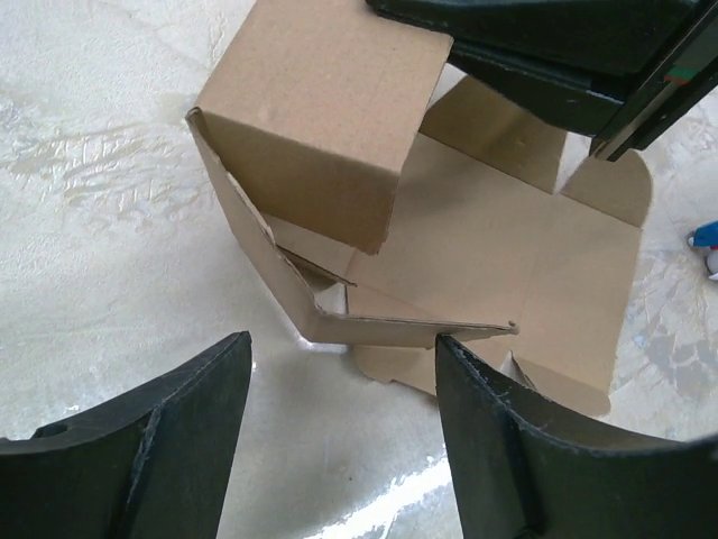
- Judging by the picture, is the gripper right of the box @ (x=450, y=230) or left of it?
- Left.
- Robot gripper question: is the small blue-and-white toy within 60 cm of the fingertips in a straight line?
- Yes.
- Would moving the gripper ahead by 19 cm leave its fingertips short of the box @ (x=450, y=230)?
- No.
